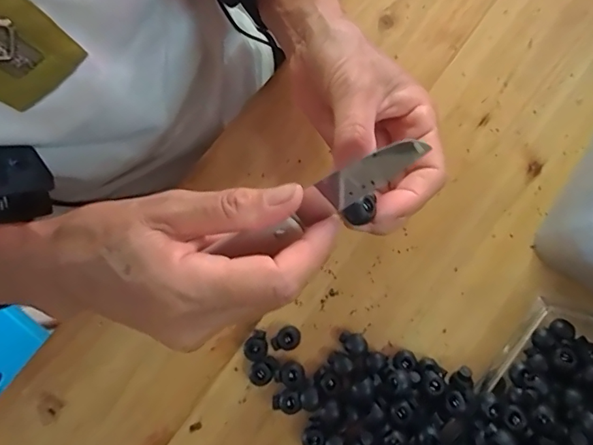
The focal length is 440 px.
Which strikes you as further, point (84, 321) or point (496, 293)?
point (84, 321)

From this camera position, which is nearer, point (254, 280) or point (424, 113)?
point (254, 280)

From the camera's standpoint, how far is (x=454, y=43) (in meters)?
0.328

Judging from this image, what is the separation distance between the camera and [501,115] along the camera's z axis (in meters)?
0.316

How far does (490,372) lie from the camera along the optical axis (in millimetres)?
294

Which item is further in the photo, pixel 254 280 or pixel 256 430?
pixel 256 430

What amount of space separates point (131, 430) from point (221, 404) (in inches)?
2.29

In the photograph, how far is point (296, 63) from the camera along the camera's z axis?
0.858ft

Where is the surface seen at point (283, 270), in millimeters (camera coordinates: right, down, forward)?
(-4, 19, 189)

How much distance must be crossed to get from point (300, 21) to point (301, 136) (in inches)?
3.53

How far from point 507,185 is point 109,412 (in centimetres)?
31.6

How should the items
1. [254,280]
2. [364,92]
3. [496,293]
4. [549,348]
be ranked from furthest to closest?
[496,293]
[549,348]
[364,92]
[254,280]

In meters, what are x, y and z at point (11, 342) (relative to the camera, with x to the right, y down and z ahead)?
(-0.373, 0.157, 0.670)

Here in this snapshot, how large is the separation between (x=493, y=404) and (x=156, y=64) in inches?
12.48

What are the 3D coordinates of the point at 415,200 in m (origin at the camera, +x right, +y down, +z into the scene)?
(0.060, -0.011, 0.214)

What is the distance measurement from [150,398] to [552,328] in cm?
26.9

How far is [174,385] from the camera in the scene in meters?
0.318

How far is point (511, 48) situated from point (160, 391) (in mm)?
361

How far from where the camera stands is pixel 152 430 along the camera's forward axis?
314 mm

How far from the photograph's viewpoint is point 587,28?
1.014 ft

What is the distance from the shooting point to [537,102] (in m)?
0.312

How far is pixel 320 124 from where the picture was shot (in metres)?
0.264

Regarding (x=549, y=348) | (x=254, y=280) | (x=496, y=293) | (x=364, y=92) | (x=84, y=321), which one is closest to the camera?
(x=254, y=280)
